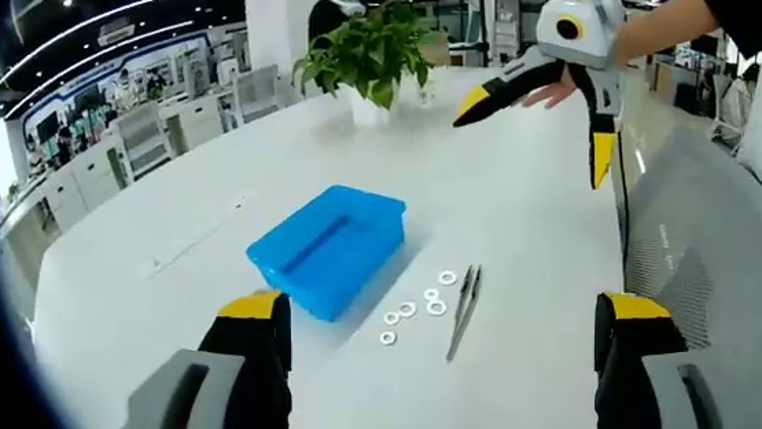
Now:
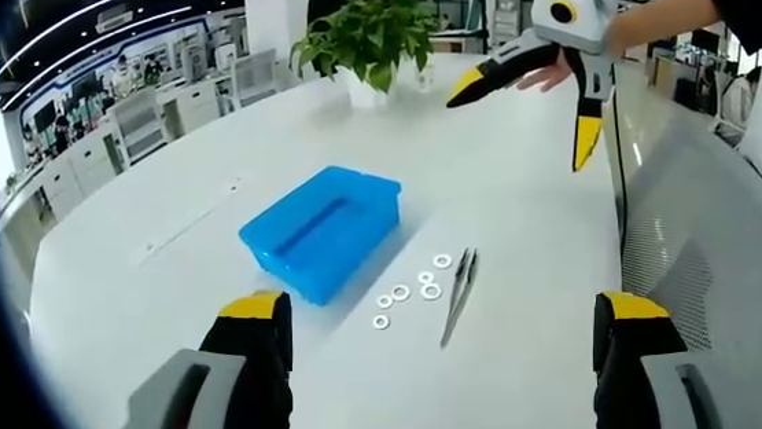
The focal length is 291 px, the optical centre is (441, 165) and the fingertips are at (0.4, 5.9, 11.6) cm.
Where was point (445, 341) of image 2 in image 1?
[451, 356]
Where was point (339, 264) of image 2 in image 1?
[345, 282]
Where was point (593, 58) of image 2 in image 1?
[600, 73]
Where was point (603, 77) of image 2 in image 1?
[612, 92]
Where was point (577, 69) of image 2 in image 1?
[583, 85]
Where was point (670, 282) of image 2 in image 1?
[672, 290]
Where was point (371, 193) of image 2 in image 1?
[375, 211]
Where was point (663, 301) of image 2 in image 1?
[665, 304]
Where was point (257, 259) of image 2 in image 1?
[264, 276]
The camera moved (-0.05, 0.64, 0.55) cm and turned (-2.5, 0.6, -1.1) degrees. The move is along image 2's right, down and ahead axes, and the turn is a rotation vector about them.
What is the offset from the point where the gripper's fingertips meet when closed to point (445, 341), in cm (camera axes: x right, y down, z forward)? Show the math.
Match in image 1: (451, 356)
Lens distortion: too large to triangulate
Estimated depth ≈ 21.3 cm
Right of the camera ≈ 0.4 cm
Down from the camera ≈ 14.8 cm
From the fingertips = (right, down, depth) − fingertips = (0.4, 14.8, 21.3) − (0.4, 5.9, 11.6) = (0.0, 8.9, 9.7) cm
Between the fingers? no
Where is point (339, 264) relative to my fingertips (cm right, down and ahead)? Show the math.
Match in image 1: (345, 282)
Lens distortion: too large to triangulate
Estimated depth ≈ 25.8 cm
Right of the camera ≈ -9.8 cm
Down from the camera ≈ 9.6 cm
From the fingertips = (right, down, depth) − fingertips = (-9.8, 9.6, 25.8) − (0.4, 5.9, 11.6) = (-10.2, 3.7, 14.2) cm
Between the fingers? no
